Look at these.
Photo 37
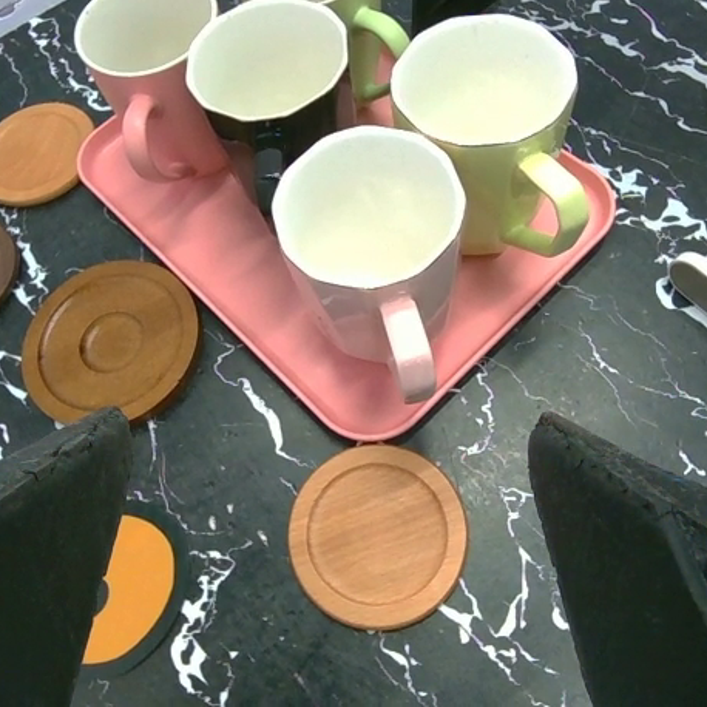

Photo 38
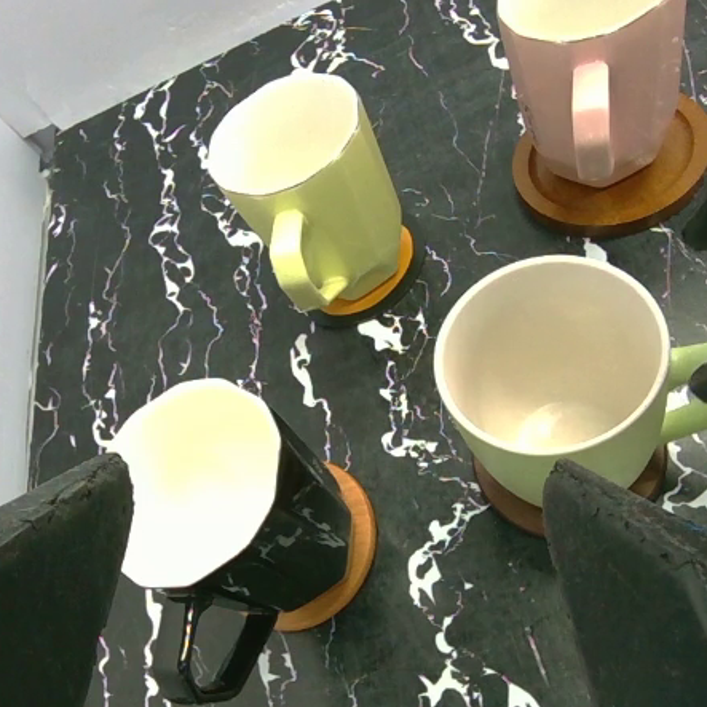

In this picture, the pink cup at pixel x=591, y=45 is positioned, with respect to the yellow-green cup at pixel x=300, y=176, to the right.
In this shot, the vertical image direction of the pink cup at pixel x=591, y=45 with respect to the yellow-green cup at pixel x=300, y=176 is up.
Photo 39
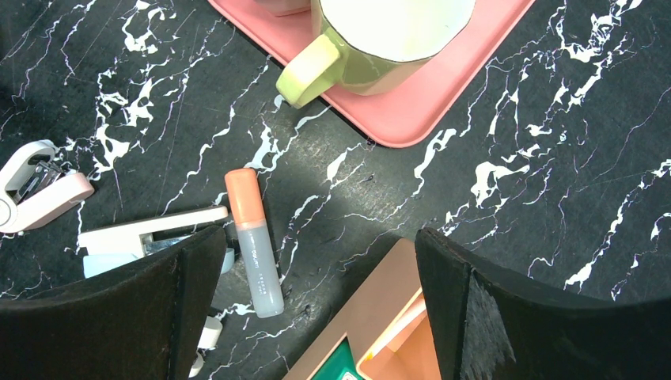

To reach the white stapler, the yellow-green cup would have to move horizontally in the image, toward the left.
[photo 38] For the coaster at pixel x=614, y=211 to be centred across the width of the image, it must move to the left.
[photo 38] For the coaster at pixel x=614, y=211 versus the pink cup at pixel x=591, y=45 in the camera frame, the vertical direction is down.
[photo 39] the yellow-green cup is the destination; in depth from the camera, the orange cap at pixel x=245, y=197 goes closer
